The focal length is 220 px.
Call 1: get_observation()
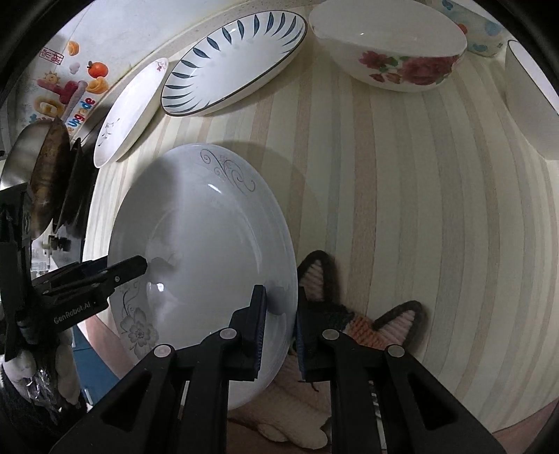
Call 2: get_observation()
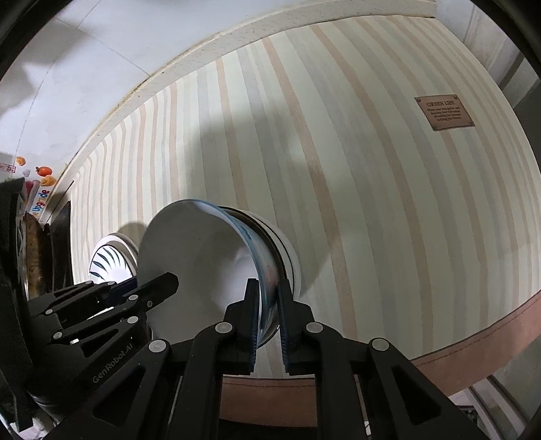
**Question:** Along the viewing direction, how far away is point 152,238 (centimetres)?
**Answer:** 14.2

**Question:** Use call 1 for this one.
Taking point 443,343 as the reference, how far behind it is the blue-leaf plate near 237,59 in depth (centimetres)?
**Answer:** 9.1

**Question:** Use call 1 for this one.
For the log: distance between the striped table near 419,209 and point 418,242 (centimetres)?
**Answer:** 2.0

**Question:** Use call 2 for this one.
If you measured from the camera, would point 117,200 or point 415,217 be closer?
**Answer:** point 415,217

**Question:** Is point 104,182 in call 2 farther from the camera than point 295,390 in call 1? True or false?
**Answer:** true

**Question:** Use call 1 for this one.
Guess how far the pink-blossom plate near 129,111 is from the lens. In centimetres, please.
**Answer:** 27.9

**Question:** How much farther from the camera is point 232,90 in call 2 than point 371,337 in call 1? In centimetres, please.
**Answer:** 14.5

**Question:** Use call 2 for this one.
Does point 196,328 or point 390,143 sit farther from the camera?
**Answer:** point 390,143

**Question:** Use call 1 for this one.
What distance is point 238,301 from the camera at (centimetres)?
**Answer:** 13.5

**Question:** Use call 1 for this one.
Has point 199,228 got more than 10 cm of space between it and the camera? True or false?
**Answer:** true

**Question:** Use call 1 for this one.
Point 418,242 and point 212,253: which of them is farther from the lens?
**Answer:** point 212,253

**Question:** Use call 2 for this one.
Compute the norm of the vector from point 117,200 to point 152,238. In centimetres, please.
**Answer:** 25.1

